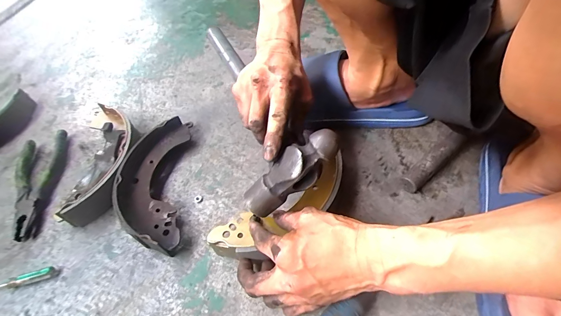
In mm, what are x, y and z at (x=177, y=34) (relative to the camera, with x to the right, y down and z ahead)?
(-241, -288, 689)

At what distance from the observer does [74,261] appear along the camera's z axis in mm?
367

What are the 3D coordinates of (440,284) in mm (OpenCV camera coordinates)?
(126, 99, 232)

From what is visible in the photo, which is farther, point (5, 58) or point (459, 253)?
point (5, 58)

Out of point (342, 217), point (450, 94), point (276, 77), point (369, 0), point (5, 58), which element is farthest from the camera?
point (5, 58)

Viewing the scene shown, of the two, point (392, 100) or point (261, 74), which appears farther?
point (392, 100)

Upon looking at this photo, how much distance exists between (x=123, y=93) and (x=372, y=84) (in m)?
0.47

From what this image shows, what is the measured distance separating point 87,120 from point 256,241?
425 mm

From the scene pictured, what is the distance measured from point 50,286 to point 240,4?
2.295ft

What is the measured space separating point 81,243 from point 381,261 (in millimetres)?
369

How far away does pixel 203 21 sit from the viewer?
70.9 centimetres

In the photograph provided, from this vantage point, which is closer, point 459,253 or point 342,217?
point 459,253

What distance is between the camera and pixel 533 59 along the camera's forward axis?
0.13m

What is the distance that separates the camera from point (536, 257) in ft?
0.63

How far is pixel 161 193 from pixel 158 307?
154 millimetres

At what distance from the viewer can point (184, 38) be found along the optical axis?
68.0 centimetres

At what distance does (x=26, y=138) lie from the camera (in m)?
0.53

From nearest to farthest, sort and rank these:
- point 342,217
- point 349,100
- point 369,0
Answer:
point 369,0, point 342,217, point 349,100

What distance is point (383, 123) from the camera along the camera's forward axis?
0.46m

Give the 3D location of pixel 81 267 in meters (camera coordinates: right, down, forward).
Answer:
(-0.245, 0.134, 0.363)

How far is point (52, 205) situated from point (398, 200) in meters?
0.48

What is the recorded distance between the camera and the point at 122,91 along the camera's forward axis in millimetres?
575

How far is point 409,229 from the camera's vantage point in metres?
0.24
